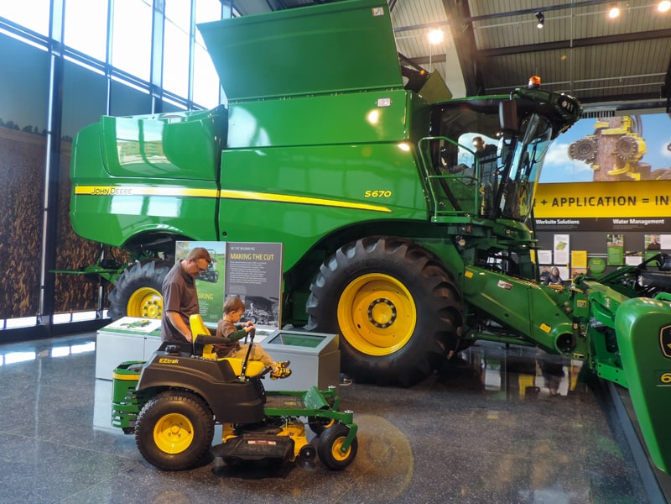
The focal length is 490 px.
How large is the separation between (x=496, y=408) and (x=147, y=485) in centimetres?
275

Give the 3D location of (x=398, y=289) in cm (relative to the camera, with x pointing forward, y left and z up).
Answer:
(480, -62, -37)

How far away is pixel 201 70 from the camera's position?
34.3ft

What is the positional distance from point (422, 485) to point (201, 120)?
4.37 meters

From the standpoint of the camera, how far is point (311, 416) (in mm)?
2844

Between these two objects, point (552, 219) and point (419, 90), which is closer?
point (419, 90)

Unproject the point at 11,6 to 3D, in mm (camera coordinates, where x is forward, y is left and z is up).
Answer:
(6418, 4259, 3224)

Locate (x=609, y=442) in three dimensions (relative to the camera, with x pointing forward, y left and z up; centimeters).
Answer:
(331, -186, -129)

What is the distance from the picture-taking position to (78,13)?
290 inches

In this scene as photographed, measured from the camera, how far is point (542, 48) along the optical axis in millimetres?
12047

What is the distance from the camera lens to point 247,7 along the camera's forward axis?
1146 centimetres

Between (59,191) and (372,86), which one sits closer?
(372,86)

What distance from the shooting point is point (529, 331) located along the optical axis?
455cm

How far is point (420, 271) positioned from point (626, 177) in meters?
8.51

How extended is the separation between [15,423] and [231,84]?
12.5ft

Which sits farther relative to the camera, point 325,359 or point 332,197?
point 332,197

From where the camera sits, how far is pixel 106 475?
103 inches

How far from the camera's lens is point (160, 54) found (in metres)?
9.19

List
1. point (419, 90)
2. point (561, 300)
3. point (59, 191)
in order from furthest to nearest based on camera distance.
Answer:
point (59, 191)
point (419, 90)
point (561, 300)

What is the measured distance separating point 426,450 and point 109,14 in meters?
8.23

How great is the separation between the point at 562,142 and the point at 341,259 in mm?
8458

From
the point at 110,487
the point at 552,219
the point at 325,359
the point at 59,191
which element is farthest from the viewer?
the point at 552,219

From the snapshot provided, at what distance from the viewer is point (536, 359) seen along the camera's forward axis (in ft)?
20.5
